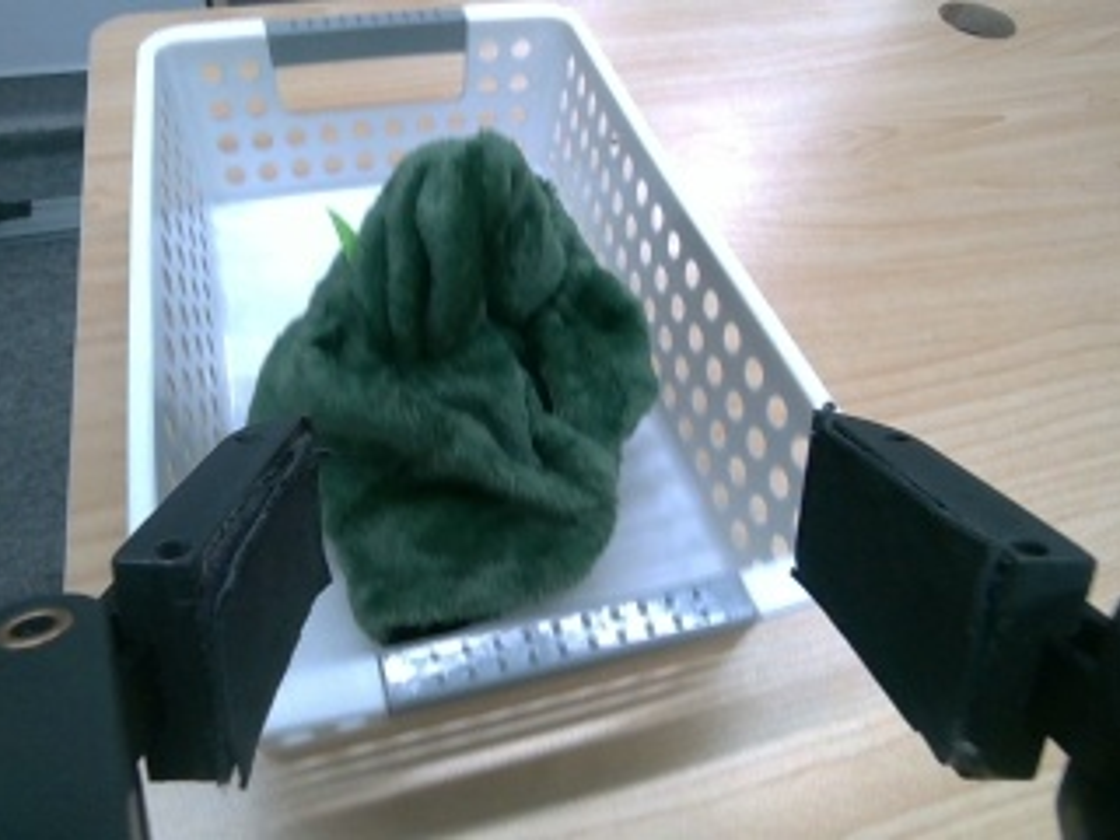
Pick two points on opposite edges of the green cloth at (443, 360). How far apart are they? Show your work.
Actual size ≈ 11.4 cm
Edges: (368, 218), (564, 586)
Size in pixels = sqrt((564 - 368)^2 + (586 - 218)^2) = 417 px
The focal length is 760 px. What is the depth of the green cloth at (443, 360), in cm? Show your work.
Distance from the camera = focal length * actual size / size in pixels = 760 * 11.4 / 417 = 20.8 cm
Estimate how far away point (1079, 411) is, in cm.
30.1
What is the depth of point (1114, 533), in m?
0.27
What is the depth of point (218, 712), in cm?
7.1
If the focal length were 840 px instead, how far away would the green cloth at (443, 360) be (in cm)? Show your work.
Distance from the camera = focal length * actual size / size in pixels = 840 * 11.4 / 417 = 23.0 cm
